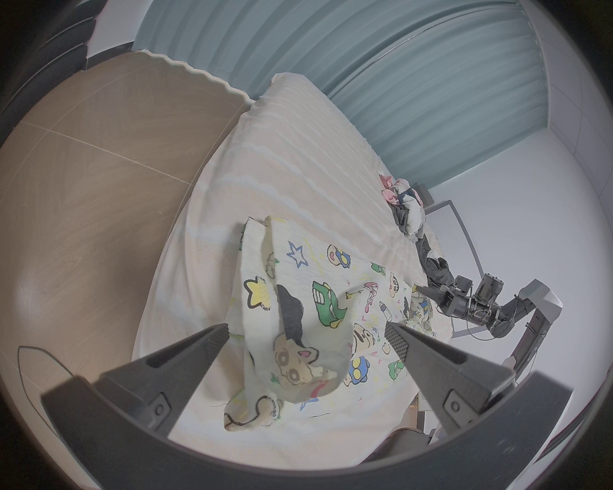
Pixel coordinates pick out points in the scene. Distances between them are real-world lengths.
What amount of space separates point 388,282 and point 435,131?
182.5 cm

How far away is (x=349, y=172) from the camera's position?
431 mm

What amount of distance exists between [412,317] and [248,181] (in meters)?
0.397

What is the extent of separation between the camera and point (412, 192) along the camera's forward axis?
27.12 inches

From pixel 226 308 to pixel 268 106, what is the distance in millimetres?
435

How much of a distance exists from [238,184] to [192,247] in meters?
0.087

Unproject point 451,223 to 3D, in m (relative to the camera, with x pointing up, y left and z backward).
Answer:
(0.252, -1.657, -1.510)

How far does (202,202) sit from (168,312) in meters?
0.124

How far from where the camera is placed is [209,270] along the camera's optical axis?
120mm

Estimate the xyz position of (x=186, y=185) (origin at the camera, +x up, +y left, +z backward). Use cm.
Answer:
(22.4, 44.7, -51.6)

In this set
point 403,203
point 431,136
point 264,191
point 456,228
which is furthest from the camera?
point 456,228

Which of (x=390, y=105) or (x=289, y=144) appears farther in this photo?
(x=390, y=105)

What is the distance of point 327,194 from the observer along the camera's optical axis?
0.287 meters

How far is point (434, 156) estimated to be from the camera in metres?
1.416

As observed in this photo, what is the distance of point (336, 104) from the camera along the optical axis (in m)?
1.067

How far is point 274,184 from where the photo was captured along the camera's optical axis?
20.3 centimetres

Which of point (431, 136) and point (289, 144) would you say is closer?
point (289, 144)

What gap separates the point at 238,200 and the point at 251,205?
1.5 cm

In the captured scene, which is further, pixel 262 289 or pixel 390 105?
pixel 390 105

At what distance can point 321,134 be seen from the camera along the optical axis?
0.411 m

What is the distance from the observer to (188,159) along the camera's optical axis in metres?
0.545

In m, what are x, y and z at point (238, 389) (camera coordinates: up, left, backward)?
(-0.103, 0.048, -0.089)

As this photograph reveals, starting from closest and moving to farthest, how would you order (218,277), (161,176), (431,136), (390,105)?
(218,277) < (161,176) < (390,105) < (431,136)
